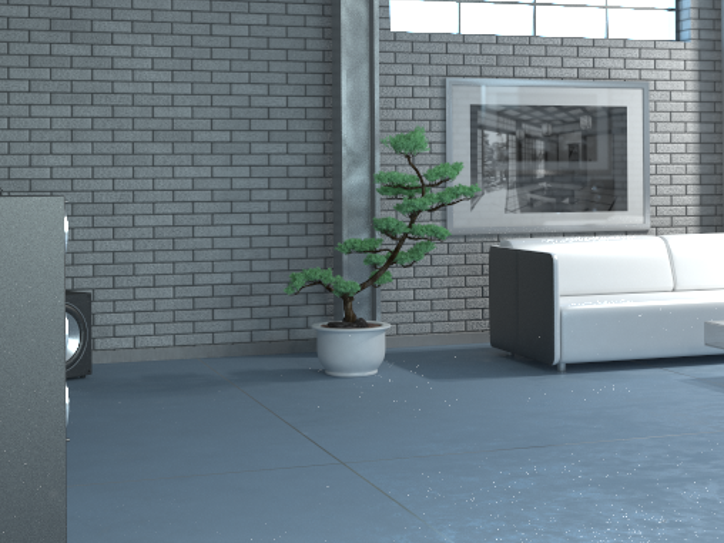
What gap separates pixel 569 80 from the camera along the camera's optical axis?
8314mm

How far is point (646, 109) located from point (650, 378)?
2451 millimetres

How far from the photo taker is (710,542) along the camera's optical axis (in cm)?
377

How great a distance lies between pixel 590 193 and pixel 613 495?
4.35 metres

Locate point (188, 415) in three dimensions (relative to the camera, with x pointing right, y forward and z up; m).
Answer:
(-0.79, 5.86, -0.65)

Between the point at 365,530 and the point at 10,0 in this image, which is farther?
the point at 10,0

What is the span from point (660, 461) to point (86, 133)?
4062 mm

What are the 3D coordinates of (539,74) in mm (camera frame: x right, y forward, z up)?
(1174, 8270, 1300)

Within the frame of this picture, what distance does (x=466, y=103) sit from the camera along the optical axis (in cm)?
811

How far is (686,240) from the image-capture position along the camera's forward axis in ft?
25.8

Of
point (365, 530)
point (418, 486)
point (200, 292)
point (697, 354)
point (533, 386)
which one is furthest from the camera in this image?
point (200, 292)

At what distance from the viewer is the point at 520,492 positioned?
438cm

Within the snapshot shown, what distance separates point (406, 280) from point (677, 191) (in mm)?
2058

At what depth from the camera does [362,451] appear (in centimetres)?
506

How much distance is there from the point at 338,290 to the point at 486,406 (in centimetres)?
122

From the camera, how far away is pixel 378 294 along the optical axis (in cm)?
771

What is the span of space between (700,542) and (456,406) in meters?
2.30

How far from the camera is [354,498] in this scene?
433 centimetres

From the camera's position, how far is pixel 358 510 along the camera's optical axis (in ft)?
13.7

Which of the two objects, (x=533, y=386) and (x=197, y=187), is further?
(x=197, y=187)

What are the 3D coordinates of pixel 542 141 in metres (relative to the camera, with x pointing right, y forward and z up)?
(1.19, 8.29, 0.86)

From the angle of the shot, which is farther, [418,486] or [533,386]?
[533,386]

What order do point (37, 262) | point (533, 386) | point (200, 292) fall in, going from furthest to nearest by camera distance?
point (200, 292), point (533, 386), point (37, 262)
